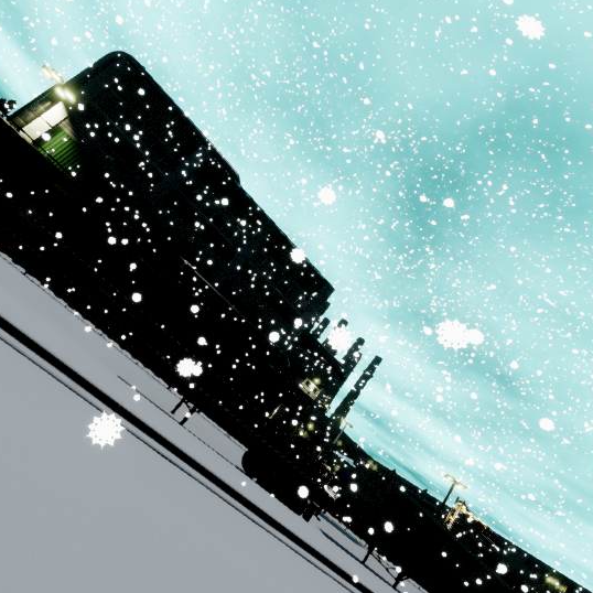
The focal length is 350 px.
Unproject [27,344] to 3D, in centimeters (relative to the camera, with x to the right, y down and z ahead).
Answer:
(-570, 101, 723)

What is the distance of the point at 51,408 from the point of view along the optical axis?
572 cm

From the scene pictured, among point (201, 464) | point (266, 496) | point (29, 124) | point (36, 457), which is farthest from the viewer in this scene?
point (29, 124)

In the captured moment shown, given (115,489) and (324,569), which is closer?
(115,489)

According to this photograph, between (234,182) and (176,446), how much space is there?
2490cm

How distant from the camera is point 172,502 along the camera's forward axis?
20.1ft

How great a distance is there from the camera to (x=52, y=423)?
528cm

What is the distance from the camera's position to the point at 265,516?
9532 mm

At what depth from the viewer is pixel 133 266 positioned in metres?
5.28

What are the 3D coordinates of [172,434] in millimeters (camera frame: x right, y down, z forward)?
(-3323, 3679, 9278)

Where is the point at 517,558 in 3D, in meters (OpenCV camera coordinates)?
(46.28, 55.10, 76.20)

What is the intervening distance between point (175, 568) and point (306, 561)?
6605mm

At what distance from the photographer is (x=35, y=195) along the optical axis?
70.4 feet

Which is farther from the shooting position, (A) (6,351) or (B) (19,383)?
(A) (6,351)

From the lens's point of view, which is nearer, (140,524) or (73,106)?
(140,524)

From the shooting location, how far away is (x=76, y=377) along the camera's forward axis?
7.62 meters

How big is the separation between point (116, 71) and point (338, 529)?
35084mm

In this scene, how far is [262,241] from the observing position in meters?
30.3

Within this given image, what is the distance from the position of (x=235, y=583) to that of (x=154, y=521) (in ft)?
5.12

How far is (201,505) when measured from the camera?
7.11 m

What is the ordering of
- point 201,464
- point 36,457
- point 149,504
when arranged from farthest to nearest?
point 201,464, point 149,504, point 36,457

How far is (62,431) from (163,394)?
11.9 m

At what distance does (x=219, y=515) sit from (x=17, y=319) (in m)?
6.25
